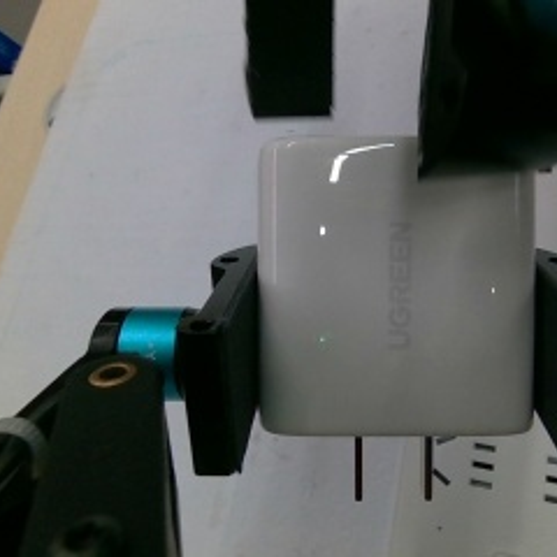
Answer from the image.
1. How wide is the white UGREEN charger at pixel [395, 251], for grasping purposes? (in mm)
42 mm
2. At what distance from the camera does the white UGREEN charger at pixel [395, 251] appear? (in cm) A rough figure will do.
8 cm
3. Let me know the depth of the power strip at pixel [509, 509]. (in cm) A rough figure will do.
18 cm
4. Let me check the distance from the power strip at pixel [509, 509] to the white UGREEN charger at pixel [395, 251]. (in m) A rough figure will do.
0.14 m
